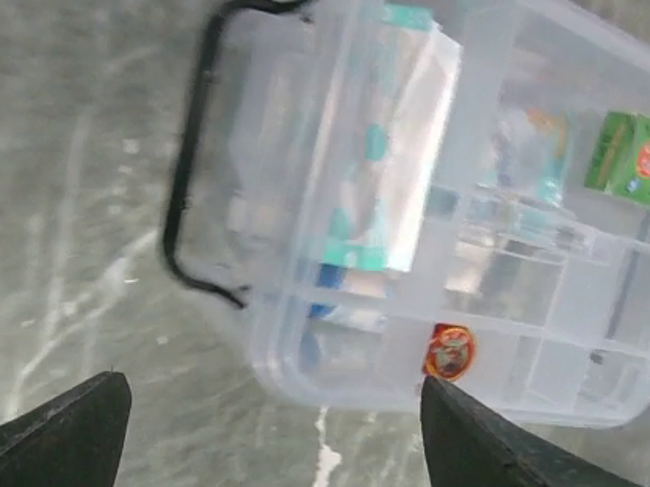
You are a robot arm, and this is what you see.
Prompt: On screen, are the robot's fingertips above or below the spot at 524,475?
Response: Above.

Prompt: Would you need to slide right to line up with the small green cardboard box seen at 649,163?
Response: Yes.

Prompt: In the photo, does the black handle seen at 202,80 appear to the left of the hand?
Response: Yes.

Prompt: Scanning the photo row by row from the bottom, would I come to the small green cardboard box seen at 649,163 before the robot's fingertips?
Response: No.

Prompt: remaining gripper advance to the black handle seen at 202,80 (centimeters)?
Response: 19.1 cm.

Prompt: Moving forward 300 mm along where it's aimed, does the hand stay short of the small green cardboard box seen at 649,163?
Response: No.

